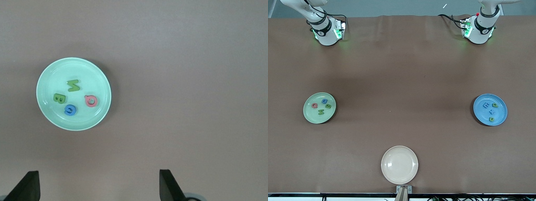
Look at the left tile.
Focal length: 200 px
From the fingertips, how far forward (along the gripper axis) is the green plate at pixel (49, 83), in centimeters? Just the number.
39.3
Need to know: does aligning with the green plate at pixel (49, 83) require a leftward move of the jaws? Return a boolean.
true
